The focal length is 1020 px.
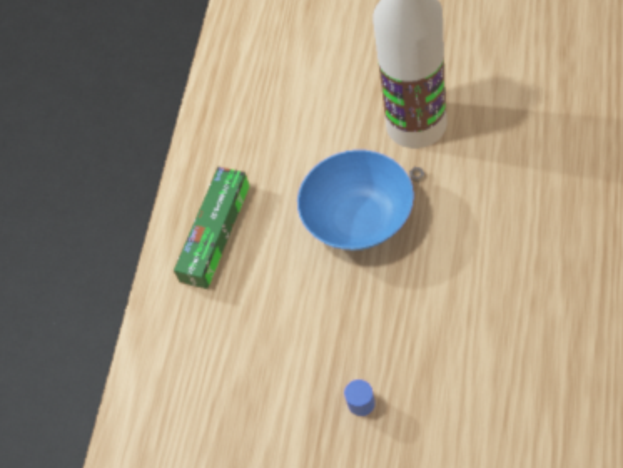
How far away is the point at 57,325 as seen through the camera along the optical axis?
2.407m

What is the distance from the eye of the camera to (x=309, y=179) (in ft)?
4.758

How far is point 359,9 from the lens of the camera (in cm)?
165.7

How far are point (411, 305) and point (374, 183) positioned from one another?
195mm

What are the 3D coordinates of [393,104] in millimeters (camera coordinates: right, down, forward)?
(112, -178, 1434)

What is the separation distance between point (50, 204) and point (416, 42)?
151.5cm

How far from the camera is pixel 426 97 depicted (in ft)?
4.629

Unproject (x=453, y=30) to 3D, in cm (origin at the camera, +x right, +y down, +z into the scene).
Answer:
(21.7, -31.1, 160.7)

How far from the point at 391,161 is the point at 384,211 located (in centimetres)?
7.1

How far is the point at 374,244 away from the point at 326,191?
0.134 meters

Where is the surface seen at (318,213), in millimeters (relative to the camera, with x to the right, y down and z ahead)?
(9, -29, 1456)

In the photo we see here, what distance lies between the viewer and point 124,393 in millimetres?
1371

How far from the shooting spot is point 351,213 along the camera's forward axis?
146.2 centimetres

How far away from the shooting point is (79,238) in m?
2.525

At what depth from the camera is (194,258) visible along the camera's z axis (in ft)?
4.657

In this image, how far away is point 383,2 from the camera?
4.295ft

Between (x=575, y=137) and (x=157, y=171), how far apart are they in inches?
53.23
